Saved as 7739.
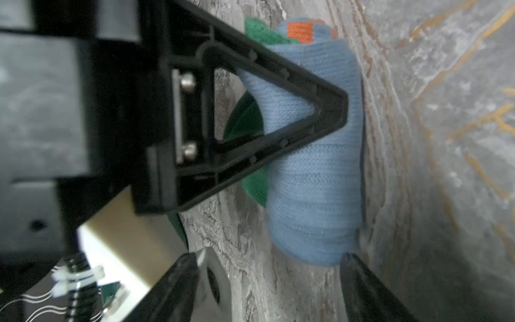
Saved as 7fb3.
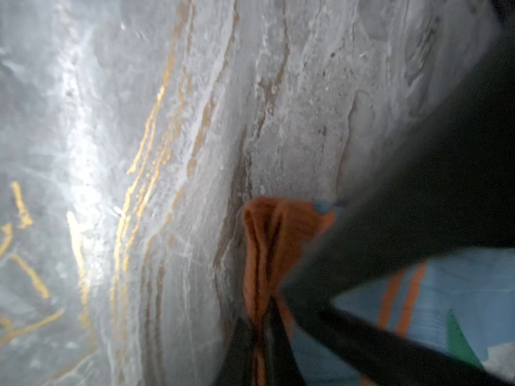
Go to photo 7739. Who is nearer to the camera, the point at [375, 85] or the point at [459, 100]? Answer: It's the point at [459, 100].
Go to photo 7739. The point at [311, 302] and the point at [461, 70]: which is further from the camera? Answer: Probably the point at [311, 302].
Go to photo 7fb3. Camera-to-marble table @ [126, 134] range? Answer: It's about 7.8 cm away.
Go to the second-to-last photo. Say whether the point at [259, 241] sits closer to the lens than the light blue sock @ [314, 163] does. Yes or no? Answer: No
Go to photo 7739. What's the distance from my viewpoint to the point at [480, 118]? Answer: 7.3 cm, roughly.
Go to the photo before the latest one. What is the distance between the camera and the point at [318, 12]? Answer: It's roughly 11.8 cm from the lens.
